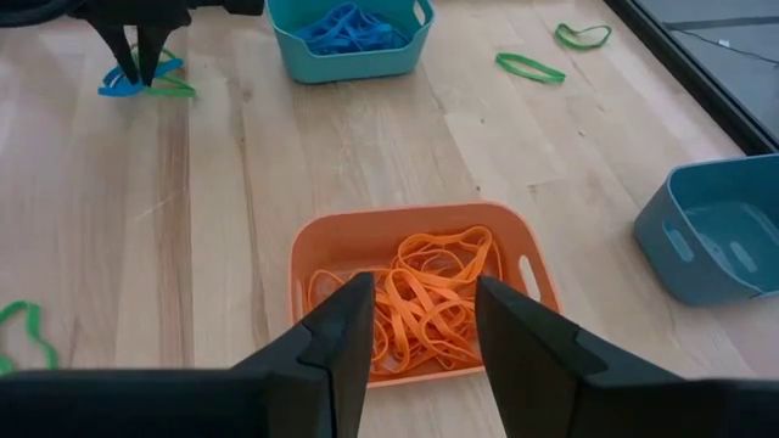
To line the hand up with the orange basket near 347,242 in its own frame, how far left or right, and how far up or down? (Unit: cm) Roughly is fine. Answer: The in-plane displacement from the gripper axis to the orange basket near 347,242 amounts to 4 centimeters to the left and 5 centimeters down.
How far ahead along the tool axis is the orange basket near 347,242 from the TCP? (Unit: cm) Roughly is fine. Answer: Close to 15 centimeters.
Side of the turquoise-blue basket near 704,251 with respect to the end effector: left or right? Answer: Right, no doubt.
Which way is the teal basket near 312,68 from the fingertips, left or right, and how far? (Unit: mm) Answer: 85 millimeters to the left to line up with the teal basket near 312,68.
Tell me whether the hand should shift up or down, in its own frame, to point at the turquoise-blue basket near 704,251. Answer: To aim directly at the turquoise-blue basket near 704,251, the end effector must shift, in its own frame, down.
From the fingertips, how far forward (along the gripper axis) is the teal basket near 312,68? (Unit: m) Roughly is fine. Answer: Roughly 0.30 meters.
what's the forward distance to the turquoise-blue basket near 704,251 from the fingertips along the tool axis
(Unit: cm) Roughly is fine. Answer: Still 15 centimeters.
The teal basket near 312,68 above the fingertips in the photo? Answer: Yes.
